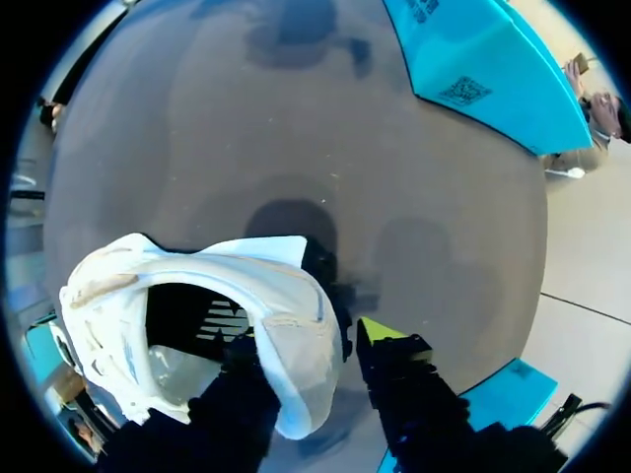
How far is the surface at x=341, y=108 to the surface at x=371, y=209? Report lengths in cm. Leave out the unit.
9.2

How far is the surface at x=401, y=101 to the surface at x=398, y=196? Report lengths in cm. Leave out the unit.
10.0

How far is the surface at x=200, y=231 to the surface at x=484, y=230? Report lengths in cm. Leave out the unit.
28.4

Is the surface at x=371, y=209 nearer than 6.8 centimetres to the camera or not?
nope

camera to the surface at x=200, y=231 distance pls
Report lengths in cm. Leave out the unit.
14.4

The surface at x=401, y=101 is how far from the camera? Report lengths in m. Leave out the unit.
0.160

